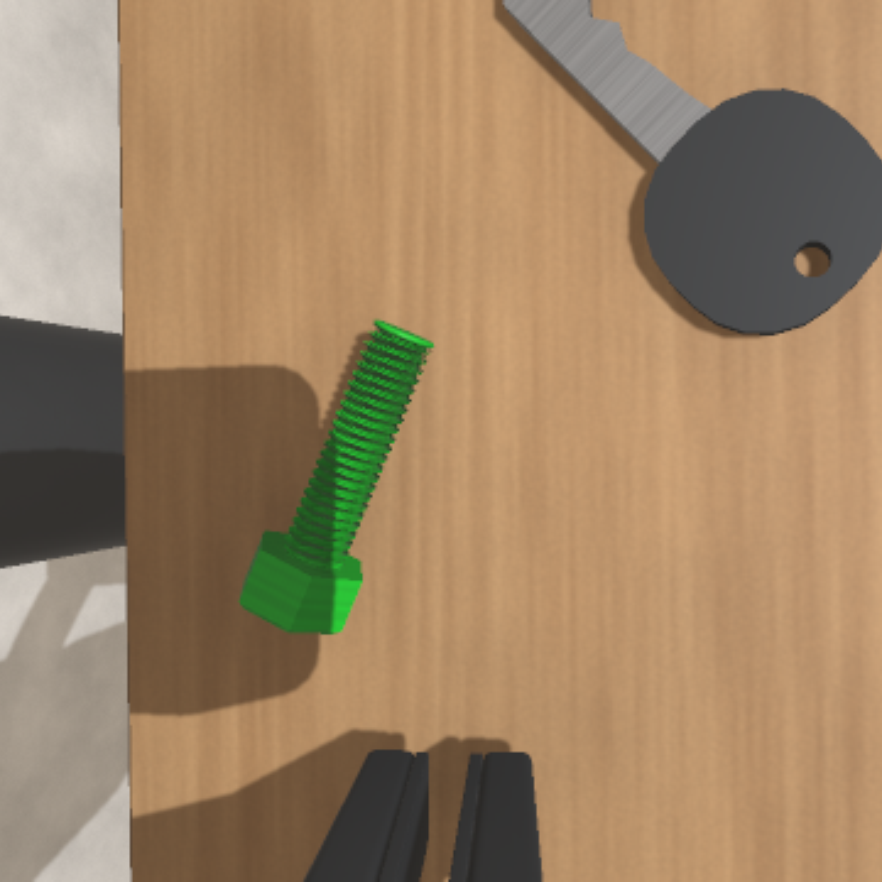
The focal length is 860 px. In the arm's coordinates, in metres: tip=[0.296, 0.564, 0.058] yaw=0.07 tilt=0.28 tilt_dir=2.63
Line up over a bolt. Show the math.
Bolt: at (322, 532)
Spot straight below the gripper: (469, 773)
Error right in the image ~ -0.016 m
Error up in the image ~ 0.030 m
Image right, in the arm's axes = (cos(yaw), sin(yaw)) = (cos(0.07), sin(0.07)) = (0.998, 0.070)
Image up, in the arm's axes = (-sin(yaw), cos(yaw)) = (-0.070, 0.998)
Move = error right * image right + error up * image up = -0.016 * (0.998, 0.070) + 0.030 * (-0.070, 0.998) = (-0.018, 0.029) m
New position = tip + move = (0.296, 0.564) + (-0.018, 0.029) = (0.278, 0.593) m
Distance to move = sqrt((-0.018)**2 + 0.029**2) = 0.034 m
Already lined up (within 0.02 m)? 0.034 >= 0.02, so no
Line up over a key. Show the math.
Key: at (731, 180)
Spot straight below the gripper: (469, 773)
Error right in the image ~ 0.030 m
Error up in the image ~ 0.072 m
Image right, in the arm's axes = (cos(yaw), sin(yaw)) = (cos(0.07), sin(0.07)) = (0.998, 0.070)
Image up, in the arm's axes = (-sin(yaw), cos(yaw)) = (-0.070, 0.998)
Move = error right * image right + error up * image up = 0.030 * (0.998, 0.070) + 0.072 * (-0.070, 0.998) = (0.025, 0.074) m
New position = tip + move = (0.296, 0.564) + (0.025, 0.074) = (0.321, 0.638) m
Distance to move = sqrt(0.025**2 + 0.074**2) = 0.078 m
Already lined up (within 0.02 m)? 0.078 >= 0.02, so no
